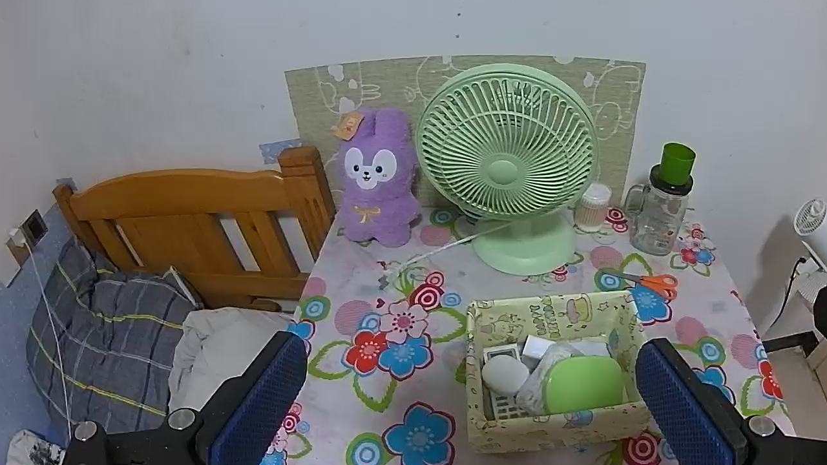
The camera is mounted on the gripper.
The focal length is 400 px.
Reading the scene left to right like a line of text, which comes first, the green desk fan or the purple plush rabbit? the purple plush rabbit
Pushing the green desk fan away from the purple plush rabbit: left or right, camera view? right
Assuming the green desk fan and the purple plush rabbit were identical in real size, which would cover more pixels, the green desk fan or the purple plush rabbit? the green desk fan
